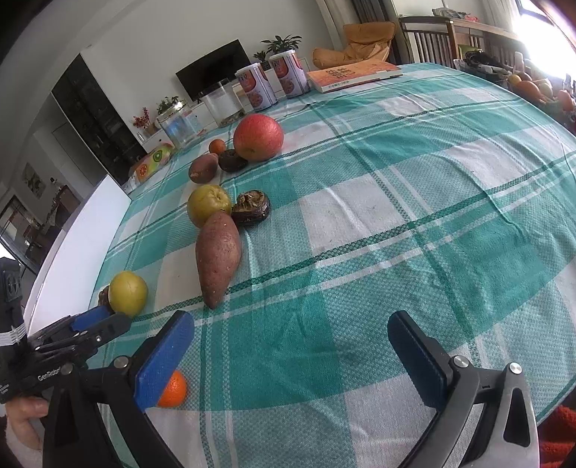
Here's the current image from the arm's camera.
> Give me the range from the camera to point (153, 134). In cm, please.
252.9 cm
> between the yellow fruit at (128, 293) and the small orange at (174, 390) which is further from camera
the yellow fruit
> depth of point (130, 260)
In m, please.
0.291 m
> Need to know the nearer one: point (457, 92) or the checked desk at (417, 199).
the checked desk at (417, 199)
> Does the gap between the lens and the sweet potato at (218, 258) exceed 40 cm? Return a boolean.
false
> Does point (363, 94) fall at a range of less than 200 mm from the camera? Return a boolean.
false
